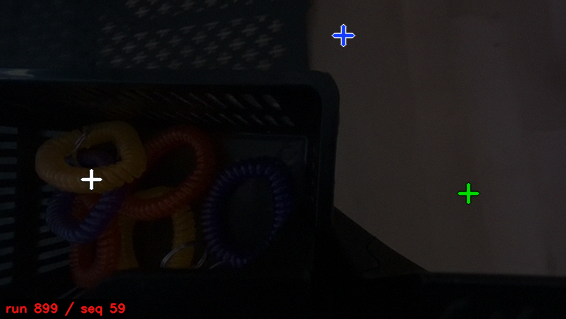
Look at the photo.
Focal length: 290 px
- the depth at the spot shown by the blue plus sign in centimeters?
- around 32.6 centimeters
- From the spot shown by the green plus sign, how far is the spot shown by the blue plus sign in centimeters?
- around 21.3 centimeters
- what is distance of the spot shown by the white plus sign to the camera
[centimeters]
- around 13.4 centimeters
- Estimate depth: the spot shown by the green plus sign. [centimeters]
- around 27.7 centimeters
